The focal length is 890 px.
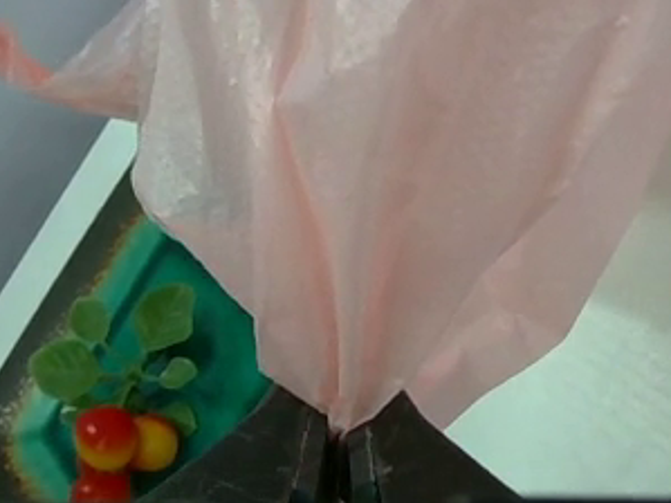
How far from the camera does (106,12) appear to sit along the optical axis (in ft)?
1.901

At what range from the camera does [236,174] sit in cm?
12.1

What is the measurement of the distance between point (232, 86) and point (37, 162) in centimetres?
50.8

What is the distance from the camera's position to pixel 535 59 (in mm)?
127

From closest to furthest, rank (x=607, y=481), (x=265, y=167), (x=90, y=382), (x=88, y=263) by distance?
(x=265, y=167) → (x=607, y=481) → (x=90, y=382) → (x=88, y=263)

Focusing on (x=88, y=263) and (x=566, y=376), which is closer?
(x=566, y=376)

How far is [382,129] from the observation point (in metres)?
0.118

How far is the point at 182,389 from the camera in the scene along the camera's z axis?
1.274 feet

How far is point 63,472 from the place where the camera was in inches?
16.49

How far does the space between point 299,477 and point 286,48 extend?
0.192 ft

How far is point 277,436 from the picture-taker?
0.101m

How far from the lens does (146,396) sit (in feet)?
1.276

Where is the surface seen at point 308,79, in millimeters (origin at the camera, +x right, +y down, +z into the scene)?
(-4, -23, 118)

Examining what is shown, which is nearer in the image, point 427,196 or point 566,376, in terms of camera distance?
point 427,196

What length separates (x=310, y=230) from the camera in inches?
4.51

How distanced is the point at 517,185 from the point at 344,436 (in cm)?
4.4

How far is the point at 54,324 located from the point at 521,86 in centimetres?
38.6

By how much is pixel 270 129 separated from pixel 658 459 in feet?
0.633

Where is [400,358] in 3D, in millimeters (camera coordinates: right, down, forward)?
(8, 14, 116)

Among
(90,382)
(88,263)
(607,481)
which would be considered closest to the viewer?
(607,481)

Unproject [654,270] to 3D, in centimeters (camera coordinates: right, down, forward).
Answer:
(10.2, 0.6, 28.4)
